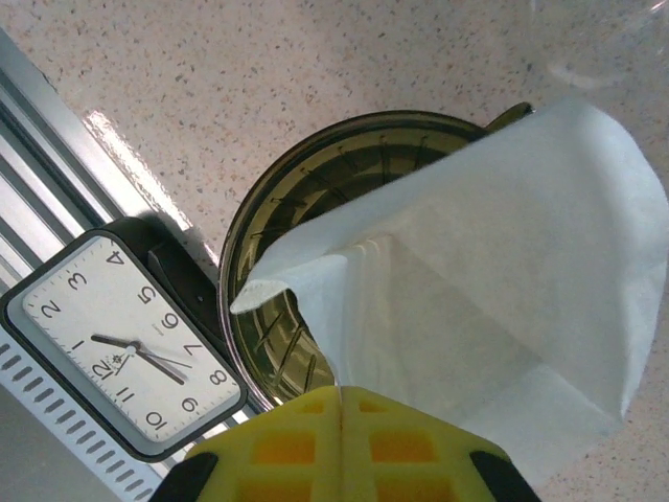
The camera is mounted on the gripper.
> Is the dripper at (274, 209) nearer the camera than point (114, 132) is? (yes/no)
Yes.
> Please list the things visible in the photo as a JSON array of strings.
["yellow gripper fingers", "white paper filter", "ribbed translucent dripper", "clock", "metal rails", "speckled surface"]
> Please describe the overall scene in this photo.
Yellow gripper fingers hold a white paper filter over a round, ribbed, translucent dark vessel that resembles a coffee dripper. The vessel rests on a pale speckled surface. To the left, a clock with a white face and a dark frame sits beside metal rails.
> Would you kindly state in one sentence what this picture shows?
The picture shows a yellow gripper holding a white paper filter above a ribbed, translucent dripper, with a clock nearby on the left.
> Which of these is closer to the viewer: point (331, 428) or point (289, 114)?
Should be point (331, 428).
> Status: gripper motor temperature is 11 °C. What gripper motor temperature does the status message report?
11 °C
